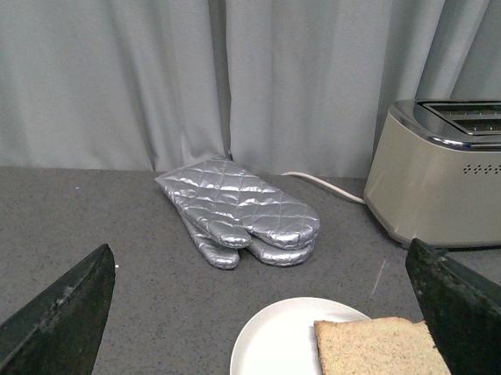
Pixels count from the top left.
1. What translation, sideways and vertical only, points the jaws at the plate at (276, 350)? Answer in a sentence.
It needs 4.7 centimeters right and 27.2 centimeters down.
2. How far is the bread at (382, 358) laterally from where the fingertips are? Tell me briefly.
Looks like 15.0 centimeters right.
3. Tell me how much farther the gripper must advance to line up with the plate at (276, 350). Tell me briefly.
Looks like 15.9 centimeters.
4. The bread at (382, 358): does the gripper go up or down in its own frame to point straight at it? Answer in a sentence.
The gripper should go down.
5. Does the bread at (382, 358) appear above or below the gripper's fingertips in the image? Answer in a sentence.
In the image, the bread at (382, 358) is below the gripper's fingertips.
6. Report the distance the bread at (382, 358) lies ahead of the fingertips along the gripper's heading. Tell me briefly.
Something like 13.8 centimeters.
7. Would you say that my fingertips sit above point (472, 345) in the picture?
Yes.
